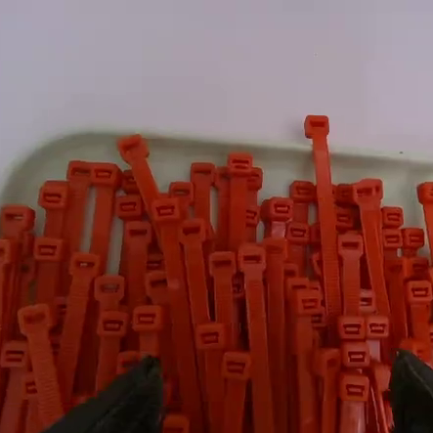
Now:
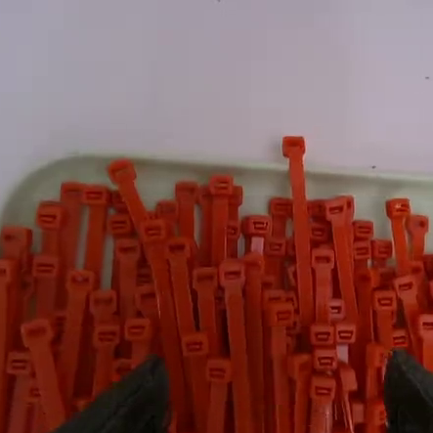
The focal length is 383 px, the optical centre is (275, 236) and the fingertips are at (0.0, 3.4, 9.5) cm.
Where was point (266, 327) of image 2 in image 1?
[289, 319]
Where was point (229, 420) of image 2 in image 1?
[248, 423]
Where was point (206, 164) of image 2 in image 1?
[224, 144]
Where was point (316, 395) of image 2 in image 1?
[346, 394]
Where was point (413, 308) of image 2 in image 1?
out of view
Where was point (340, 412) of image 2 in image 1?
[373, 415]
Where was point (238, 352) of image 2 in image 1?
[258, 346]
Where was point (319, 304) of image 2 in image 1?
[347, 294]
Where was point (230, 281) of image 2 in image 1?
[250, 266]
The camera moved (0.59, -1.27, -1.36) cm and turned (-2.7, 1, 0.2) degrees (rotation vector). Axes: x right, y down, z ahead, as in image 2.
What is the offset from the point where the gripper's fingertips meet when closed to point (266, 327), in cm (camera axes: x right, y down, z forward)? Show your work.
In image 1: (289, 319)
Lens distortion: small
Corrected for the turn = (289, 319) rotated by (2.7, -1, -0.2) degrees = (282, 300)
Shift in y = 300 - 327 = -27 px
Pixels from centre = 300 - 236 = 64 px
Depth = (focal length · move down - pixels from centre · move ahead) / shift = (383 · (-1.27) - 64 · (-1.36)) / (-27) = (-486.41 - (-87.04)) / (-27) = -399.37 / (-27) = 14.8 cm
Right of the camera = (x - centre x) · depth / focal length = (266 - 275) · 14.8 / 383 = -0.3 cm
Down from the camera = (y - centre y) · depth / focal length = (327 - 236) · 14.8 / 383 = 3.5 cm
From the fingertips = (right, down, depth) - fingertips = (-0.3, 3.5, 14.8) - (0.0, 3.4, 9.5) = (-0.3, 0.1, 5.3) cm
Between the fingers? no
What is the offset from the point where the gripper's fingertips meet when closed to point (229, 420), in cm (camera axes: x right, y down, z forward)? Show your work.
In image 1: (248, 423)
Lens distortion: small
Corrected for the turn = (248, 423) rotated by (2.7, -1, -0.2) degrees = (243, 401)
Shift in y = 401 - 420 = -19 px
Pixels from centre = 401 - 236 = 165 px
Depth = (focal length · move down - pixels from centre · move ahead) / shift = (383 · (-1.27) - 165 · (-1.36)) / (-19) = (-486.41 - (-224.4)) / (-19) = -262.01 / (-19) = 13.8 cm
Right of the camera = (x - centre x) · depth / focal length = (229 - 275) · 13.8 / 383 = -1.7 cm
Down from the camera = (y - centre y) · depth / focal length = (420 - 236) · 13.8 / 383 = 6.6 cm
From the fingertips = (right, down, depth) - fingertips = (-1.7, 6.6, 13.8) - (0.0, 3.4, 9.5) = (-1.7, 3.2, 4.3) cm
Between the fingers? no
